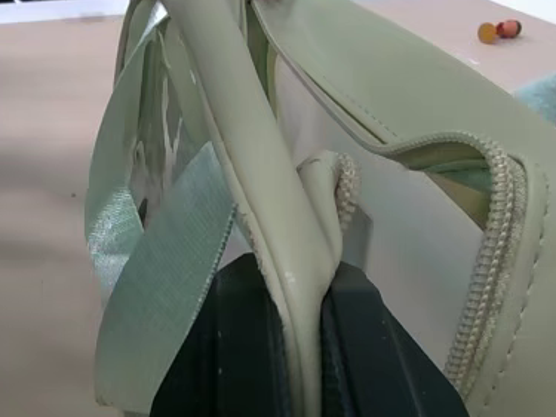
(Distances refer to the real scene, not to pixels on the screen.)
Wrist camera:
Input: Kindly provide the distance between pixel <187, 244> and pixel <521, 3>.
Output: 0.842 m
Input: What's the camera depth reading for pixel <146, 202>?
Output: 0.209 m
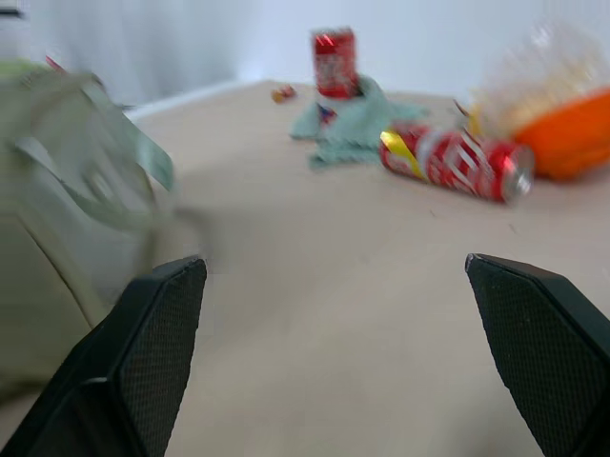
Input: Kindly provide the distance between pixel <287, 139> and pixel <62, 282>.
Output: 0.425 m
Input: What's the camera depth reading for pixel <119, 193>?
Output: 0.261 m
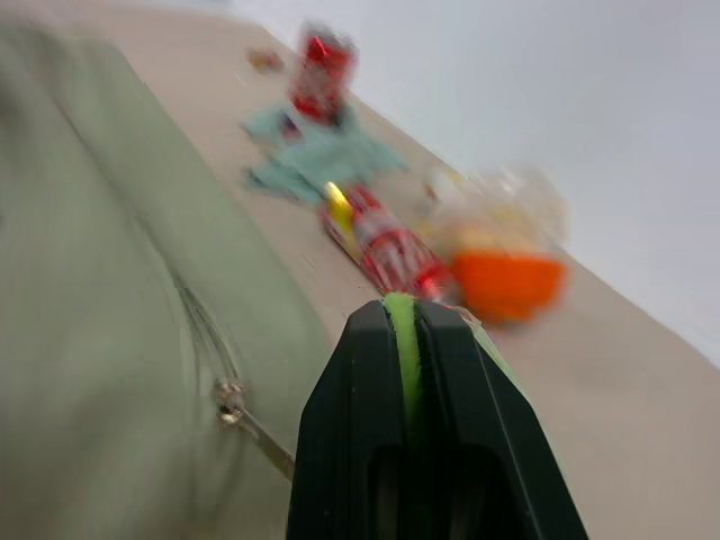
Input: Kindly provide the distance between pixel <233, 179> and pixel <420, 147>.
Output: 0.328 m
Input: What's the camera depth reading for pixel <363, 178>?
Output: 0.490 m
